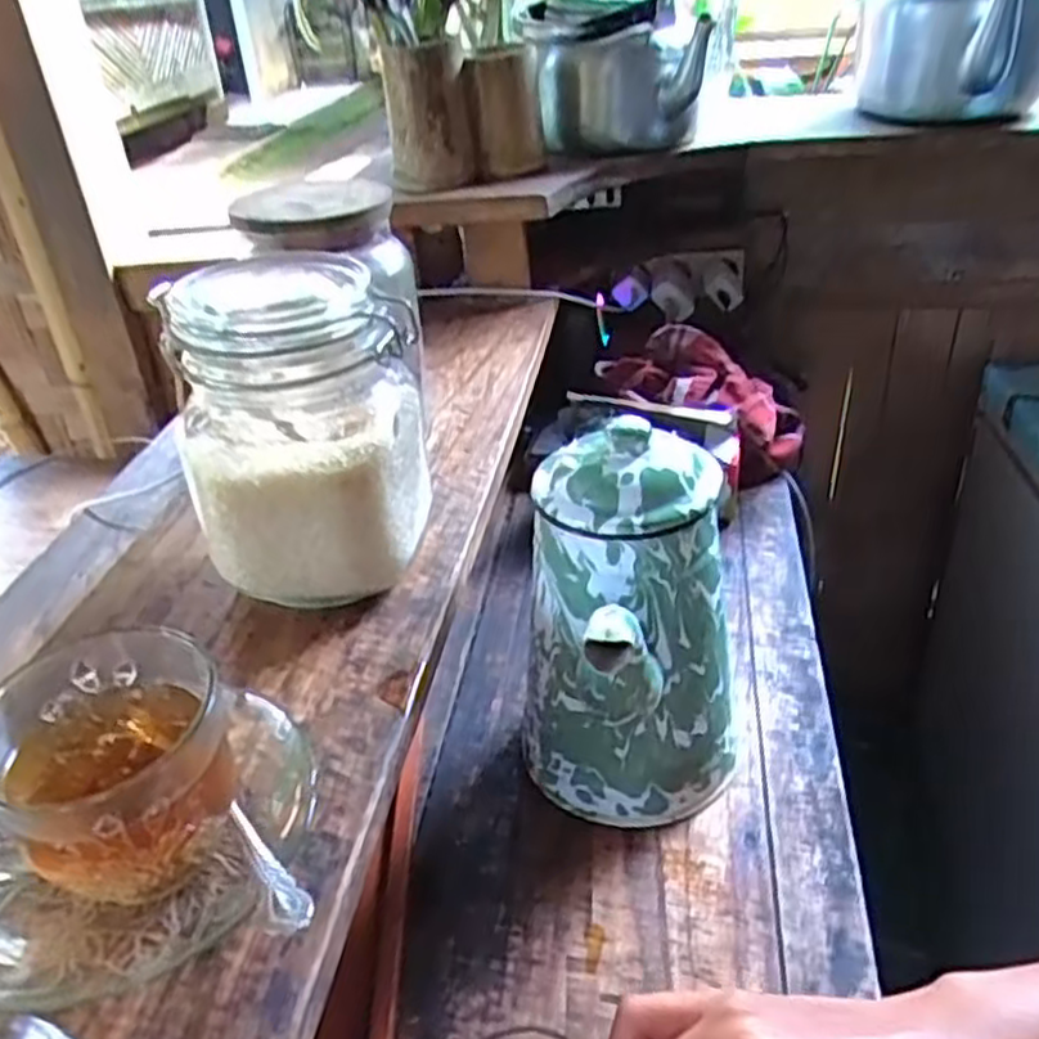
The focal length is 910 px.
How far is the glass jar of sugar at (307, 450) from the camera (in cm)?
45.1
